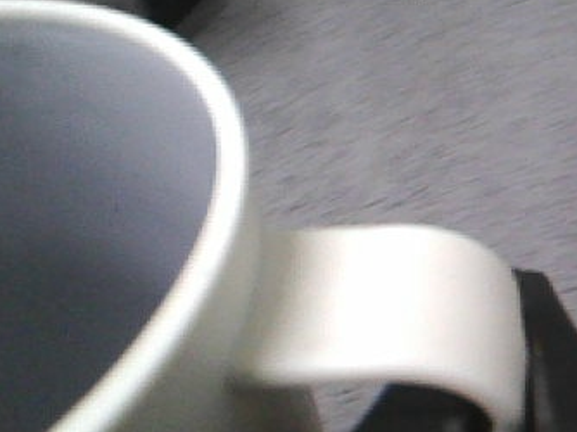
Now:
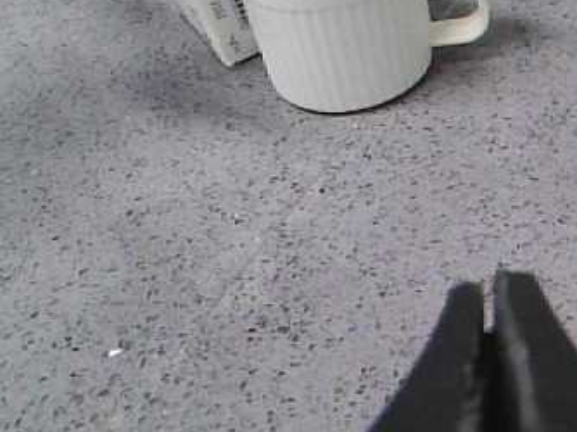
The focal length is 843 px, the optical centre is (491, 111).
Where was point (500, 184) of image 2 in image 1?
out of view
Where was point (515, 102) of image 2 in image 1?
out of view
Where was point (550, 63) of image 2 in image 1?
out of view
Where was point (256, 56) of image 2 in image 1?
out of view
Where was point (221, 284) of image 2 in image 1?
out of view
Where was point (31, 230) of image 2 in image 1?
out of view
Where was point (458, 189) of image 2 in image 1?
out of view
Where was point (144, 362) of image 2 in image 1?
out of view
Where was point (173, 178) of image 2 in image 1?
out of view
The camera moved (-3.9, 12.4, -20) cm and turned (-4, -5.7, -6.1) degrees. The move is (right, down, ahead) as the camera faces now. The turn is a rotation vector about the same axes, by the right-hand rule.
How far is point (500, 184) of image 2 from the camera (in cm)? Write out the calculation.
Match in image 1: out of view, so can't triangulate
Depth ≈ 32.0 cm
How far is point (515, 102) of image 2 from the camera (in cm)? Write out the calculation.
Match in image 1: out of view, so can't triangulate
Depth ≈ 35.9 cm
